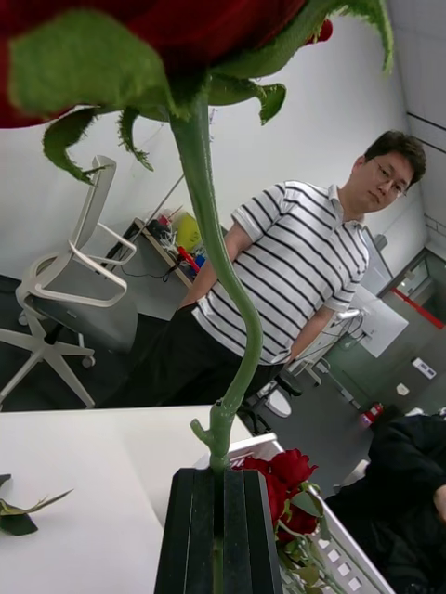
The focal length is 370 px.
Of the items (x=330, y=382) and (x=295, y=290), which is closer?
(x=295, y=290)

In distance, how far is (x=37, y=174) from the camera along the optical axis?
179.3cm

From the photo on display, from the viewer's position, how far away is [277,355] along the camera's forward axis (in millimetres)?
1168

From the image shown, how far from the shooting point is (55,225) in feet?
6.66

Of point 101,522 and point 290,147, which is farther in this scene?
point 290,147

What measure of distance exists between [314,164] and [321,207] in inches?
85.29

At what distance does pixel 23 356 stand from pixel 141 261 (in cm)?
101.0

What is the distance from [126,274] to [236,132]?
3.890ft

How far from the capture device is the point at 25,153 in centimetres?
169.6

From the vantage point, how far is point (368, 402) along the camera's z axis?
4868 millimetres

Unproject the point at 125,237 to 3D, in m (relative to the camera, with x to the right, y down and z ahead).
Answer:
(-0.620, -0.395, 2.386)

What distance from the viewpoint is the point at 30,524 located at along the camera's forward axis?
41.4 cm

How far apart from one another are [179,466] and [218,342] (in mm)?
511

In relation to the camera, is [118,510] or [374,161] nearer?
[118,510]

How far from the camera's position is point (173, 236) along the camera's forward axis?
2.43 m

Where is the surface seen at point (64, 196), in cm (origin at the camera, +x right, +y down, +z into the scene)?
(-84.0, -54.5, 195.2)

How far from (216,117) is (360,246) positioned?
146.5 cm

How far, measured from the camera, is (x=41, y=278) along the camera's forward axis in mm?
1352

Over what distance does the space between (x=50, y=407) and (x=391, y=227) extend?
4311 millimetres

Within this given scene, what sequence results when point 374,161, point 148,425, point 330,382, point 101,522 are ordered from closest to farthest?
1. point 101,522
2. point 148,425
3. point 374,161
4. point 330,382

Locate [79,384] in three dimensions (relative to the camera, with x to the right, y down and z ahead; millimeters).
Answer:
(-648, 402, 1665)

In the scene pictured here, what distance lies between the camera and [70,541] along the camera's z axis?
1.416 ft

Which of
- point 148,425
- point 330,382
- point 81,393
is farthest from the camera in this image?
point 330,382
